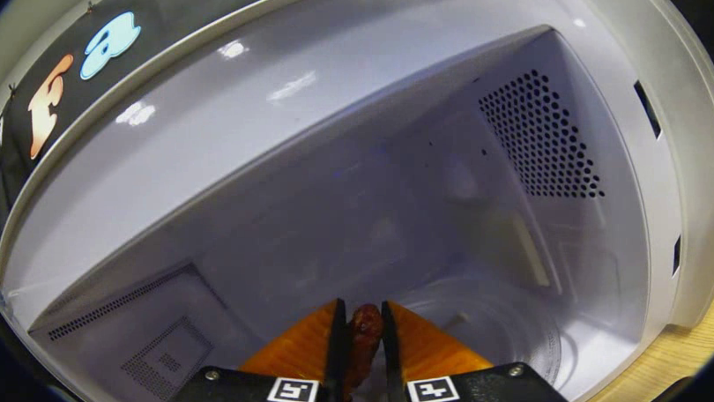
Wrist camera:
Prompt: Point to the food, then give the depth in cm.
Response: <364, 338>, 10.9 centimeters

